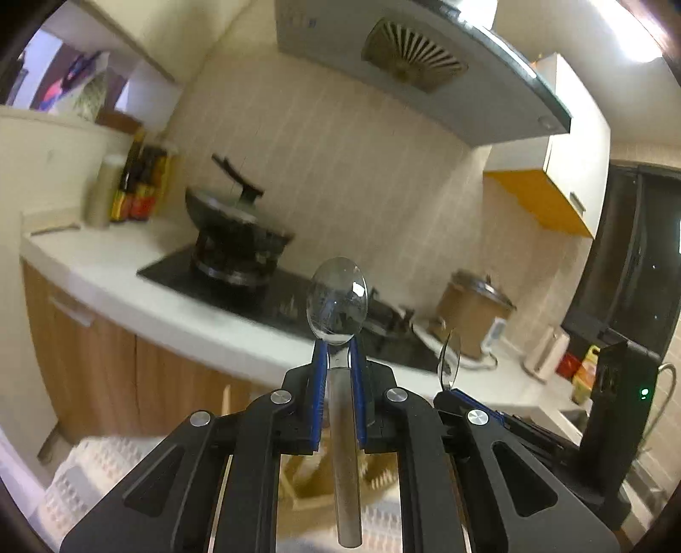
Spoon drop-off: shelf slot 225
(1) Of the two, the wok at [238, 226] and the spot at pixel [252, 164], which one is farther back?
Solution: the spot at pixel [252, 164]
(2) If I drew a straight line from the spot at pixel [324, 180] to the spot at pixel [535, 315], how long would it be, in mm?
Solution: 1152 mm
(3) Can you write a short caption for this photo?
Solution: A robotic gripper holds a spoon upright in a home kitchen with a stove and cookware behind it.
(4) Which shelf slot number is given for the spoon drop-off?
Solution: Slot 225
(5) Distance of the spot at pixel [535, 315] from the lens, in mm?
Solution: 1019 mm
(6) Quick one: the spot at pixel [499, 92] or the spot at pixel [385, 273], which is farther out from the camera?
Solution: the spot at pixel [385, 273]
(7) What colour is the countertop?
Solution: The countertop is white.
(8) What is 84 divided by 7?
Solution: 84 divided by 7 is 12.
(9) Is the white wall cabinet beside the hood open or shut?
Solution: The wall cabinet is shut.
